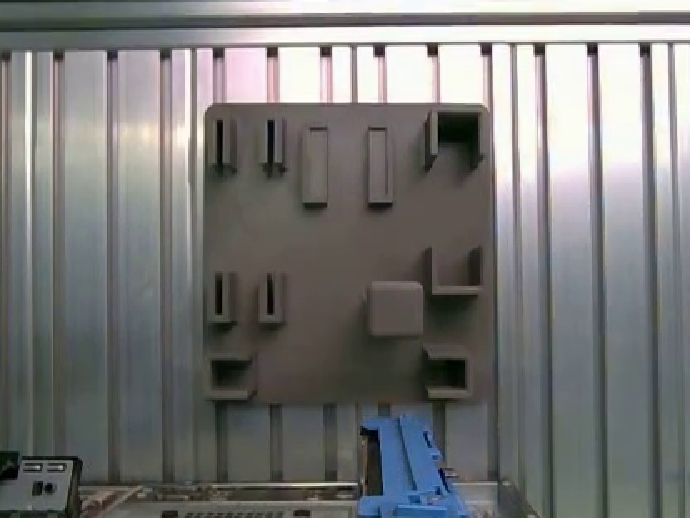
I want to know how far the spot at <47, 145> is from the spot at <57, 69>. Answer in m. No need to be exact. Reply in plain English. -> I'd say 0.06 meters.
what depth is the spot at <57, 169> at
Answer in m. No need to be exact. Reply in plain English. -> Its depth is about 0.50 meters.
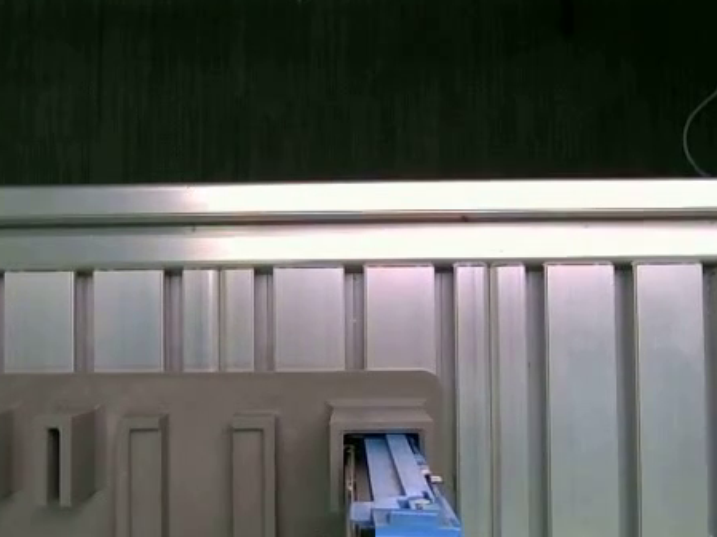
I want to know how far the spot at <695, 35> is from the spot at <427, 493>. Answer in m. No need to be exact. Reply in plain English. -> I'd say 1.22 meters.
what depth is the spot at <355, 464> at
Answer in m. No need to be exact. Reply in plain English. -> Its depth is about 0.21 meters.
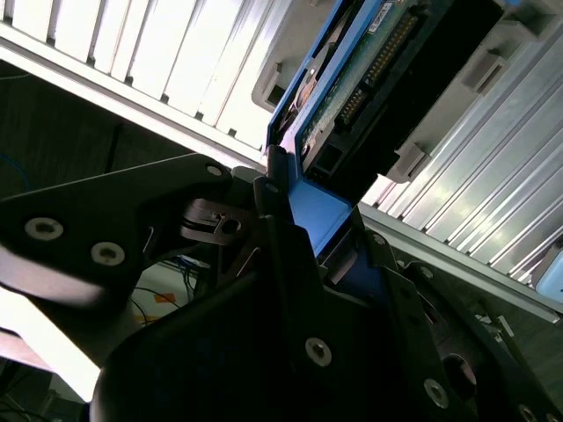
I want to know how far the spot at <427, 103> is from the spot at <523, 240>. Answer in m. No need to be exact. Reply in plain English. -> I'd say 0.47 meters.
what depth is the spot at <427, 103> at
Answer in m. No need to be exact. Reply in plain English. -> Its depth is about 0.11 meters.
